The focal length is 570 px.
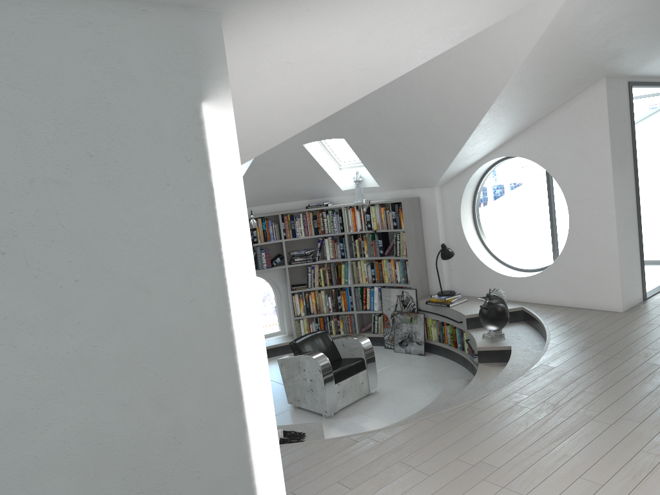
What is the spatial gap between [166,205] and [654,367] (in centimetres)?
403

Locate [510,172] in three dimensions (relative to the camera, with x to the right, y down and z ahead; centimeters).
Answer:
(1148, -368, 3627)

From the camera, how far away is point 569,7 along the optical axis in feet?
13.0

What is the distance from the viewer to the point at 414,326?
24.9ft

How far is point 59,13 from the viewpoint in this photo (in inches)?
85.3

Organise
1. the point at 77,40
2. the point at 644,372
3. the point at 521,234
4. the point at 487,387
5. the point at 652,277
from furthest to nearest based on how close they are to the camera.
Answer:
the point at 521,234, the point at 652,277, the point at 487,387, the point at 644,372, the point at 77,40

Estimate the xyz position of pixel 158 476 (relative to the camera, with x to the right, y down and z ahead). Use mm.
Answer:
(-723, 1040, 2413)

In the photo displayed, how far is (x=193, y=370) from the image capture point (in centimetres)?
251

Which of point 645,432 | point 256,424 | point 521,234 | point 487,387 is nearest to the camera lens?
point 256,424

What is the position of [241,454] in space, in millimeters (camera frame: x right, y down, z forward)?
(-414, 1045, 2668)

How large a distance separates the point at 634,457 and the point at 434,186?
4.66 meters

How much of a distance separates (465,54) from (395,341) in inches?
169

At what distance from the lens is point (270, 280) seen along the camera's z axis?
340 inches

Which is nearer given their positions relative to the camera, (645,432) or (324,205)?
(645,432)

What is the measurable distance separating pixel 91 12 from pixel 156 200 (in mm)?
773

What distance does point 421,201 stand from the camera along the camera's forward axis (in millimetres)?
7751

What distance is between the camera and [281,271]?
854 cm

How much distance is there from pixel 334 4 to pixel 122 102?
1.21m

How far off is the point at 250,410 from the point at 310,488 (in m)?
0.99

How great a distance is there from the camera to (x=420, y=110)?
19.0ft

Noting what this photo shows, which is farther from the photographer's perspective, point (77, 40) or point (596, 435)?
point (596, 435)

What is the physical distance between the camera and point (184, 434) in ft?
8.16

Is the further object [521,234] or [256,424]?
[521,234]
